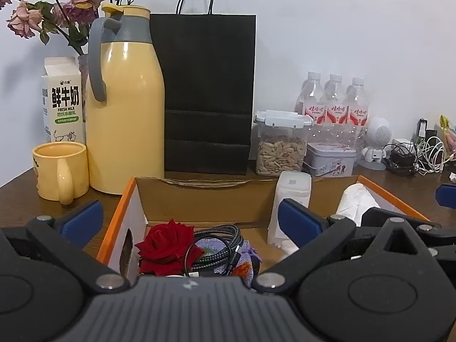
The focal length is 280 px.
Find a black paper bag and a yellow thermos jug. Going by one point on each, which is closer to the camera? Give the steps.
Black paper bag: at (206, 94), depth ≈ 54.3 cm
Yellow thermos jug: at (125, 108), depth ≈ 41.4 cm
Comparison: 41.4 < 54.3
Answer: yellow thermos jug
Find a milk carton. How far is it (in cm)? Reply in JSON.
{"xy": [63, 101], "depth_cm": 49.7}
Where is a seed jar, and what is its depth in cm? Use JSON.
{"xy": [282, 145], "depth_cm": 52.9}
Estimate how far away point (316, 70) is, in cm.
62.0
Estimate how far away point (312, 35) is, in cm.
60.1
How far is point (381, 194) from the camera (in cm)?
29.3
